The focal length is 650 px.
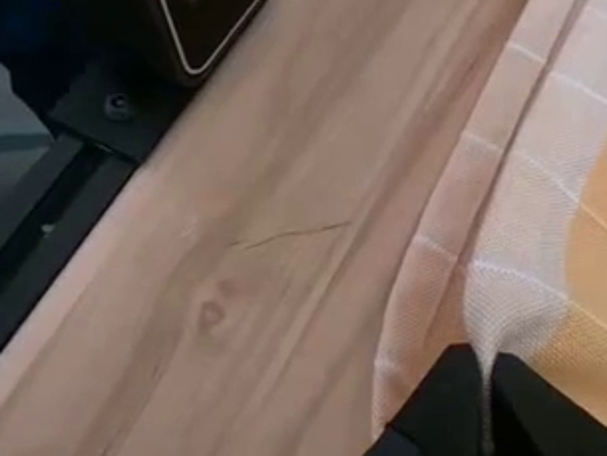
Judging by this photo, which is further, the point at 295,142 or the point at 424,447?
the point at 295,142

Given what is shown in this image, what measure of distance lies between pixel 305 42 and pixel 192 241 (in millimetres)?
64

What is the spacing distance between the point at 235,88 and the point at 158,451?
0.09 m

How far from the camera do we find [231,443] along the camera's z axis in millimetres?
136

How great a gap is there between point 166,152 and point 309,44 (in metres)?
0.05

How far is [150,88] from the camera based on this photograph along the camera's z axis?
0.548ft

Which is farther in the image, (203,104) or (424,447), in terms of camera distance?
(203,104)

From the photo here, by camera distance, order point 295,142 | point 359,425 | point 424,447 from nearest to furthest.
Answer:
1. point 424,447
2. point 359,425
3. point 295,142

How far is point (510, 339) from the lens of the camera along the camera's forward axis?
0.12 meters

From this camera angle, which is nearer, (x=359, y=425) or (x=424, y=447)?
(x=424, y=447)

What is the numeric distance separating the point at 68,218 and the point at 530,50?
5.01 inches

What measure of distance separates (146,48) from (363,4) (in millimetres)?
66

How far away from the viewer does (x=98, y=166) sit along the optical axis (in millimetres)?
163

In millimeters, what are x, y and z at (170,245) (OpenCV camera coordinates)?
(-29, 4, 154)

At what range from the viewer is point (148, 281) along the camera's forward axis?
15.1cm

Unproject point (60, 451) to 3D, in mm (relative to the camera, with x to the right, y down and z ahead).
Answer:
(-48, 45, 136)

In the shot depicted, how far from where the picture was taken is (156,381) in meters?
0.14

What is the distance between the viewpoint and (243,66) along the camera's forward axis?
6.89 inches

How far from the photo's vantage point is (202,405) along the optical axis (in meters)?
0.14

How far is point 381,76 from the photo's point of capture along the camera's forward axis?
6.83 inches

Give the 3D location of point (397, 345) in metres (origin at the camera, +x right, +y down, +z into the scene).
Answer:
(0.021, 0.026, 0.142)

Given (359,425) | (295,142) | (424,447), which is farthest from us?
(295,142)
